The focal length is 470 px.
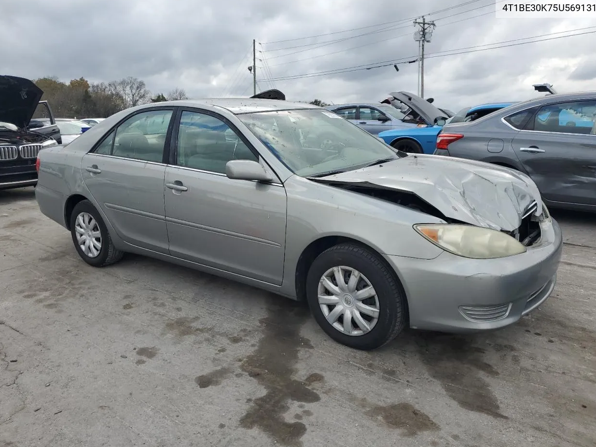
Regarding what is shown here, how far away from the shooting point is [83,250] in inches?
181

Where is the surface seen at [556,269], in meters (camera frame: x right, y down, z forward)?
(1.66, 0.29, 2.99)

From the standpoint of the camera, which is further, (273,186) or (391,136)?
(391,136)

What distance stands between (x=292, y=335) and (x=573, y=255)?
10.3ft

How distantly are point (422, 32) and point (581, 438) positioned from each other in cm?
4399

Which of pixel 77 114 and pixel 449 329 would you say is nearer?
pixel 449 329

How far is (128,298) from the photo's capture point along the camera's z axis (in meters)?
3.87

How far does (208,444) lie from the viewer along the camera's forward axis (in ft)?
7.18

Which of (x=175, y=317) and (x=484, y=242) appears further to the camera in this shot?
(x=175, y=317)

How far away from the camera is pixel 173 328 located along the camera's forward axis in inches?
131

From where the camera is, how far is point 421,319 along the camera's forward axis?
8.80ft

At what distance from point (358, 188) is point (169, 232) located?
1.69 metres

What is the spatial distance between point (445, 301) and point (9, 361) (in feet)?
8.78

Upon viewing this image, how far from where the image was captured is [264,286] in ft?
11.0

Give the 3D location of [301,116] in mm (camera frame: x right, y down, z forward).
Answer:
(32, -889, 3891)

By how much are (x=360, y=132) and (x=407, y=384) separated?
7.59 feet

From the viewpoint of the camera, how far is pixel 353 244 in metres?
2.84

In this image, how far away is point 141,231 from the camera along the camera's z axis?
13.2 ft

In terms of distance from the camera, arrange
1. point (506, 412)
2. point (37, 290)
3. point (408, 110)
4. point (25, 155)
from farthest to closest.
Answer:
point (408, 110) > point (25, 155) > point (37, 290) > point (506, 412)

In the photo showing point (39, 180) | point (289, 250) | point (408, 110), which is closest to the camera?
point (289, 250)

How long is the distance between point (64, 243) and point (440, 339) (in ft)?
14.3

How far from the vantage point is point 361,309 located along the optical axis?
2833 millimetres

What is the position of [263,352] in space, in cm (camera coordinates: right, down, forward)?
(-22, 82, 299)
